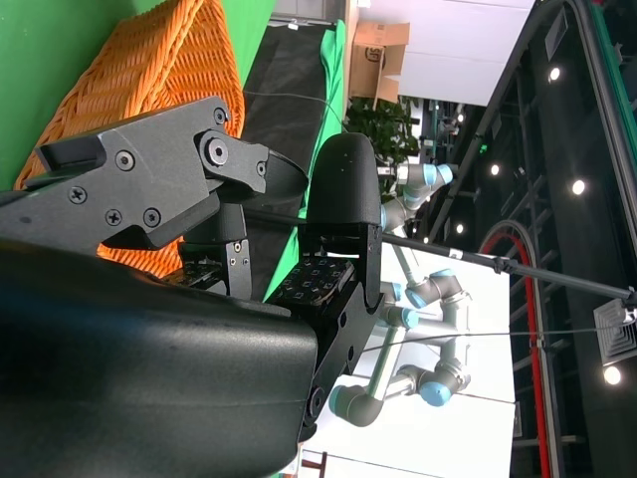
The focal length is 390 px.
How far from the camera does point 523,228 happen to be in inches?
186.01

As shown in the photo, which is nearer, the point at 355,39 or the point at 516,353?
the point at 355,39

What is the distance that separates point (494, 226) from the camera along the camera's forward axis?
542.6cm

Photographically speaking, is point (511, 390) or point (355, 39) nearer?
point (511, 390)

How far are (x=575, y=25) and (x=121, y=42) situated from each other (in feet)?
17.394

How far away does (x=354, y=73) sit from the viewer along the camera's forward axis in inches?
95.20

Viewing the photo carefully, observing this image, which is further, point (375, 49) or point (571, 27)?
point (571, 27)

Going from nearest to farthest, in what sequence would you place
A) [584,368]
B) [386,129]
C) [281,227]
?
[281,227] → [584,368] → [386,129]

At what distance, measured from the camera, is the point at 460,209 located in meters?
5.757

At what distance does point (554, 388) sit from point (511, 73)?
4151 millimetres

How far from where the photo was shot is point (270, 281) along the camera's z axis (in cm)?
94.4

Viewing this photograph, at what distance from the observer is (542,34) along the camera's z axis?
4.863 m

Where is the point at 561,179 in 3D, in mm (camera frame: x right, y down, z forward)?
(2472, -604, 3971)

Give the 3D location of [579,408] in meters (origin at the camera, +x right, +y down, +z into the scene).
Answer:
(2.193, 1.462, 3.269)

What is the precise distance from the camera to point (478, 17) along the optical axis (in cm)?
234.9

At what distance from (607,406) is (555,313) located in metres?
1.143

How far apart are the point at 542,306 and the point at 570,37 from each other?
9.781 ft

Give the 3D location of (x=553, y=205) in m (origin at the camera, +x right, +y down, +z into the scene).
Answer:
(2.426, -0.340, 4.036)

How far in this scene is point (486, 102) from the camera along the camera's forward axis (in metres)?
2.901

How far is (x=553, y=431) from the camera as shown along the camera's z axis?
131.27 inches

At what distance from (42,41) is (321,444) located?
1880 mm

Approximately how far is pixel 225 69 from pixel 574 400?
4040 mm

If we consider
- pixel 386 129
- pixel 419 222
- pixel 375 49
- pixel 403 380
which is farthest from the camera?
pixel 419 222
